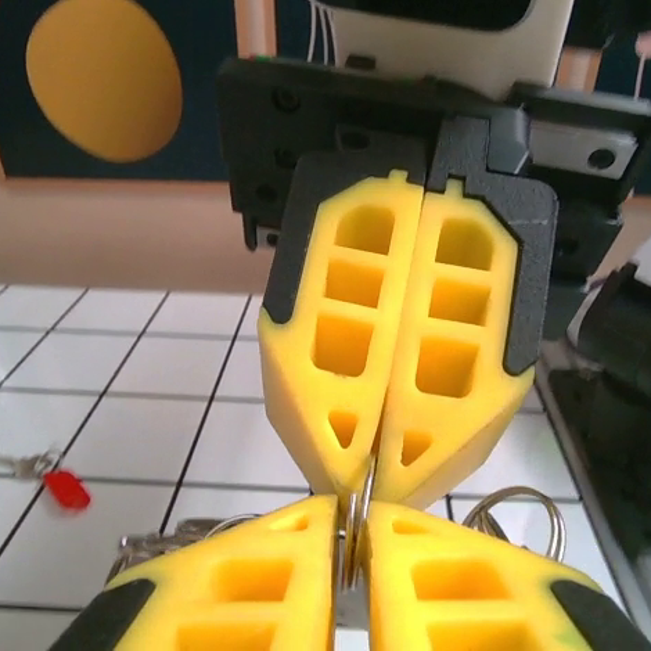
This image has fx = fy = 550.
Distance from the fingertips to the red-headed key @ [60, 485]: 0.376 m.
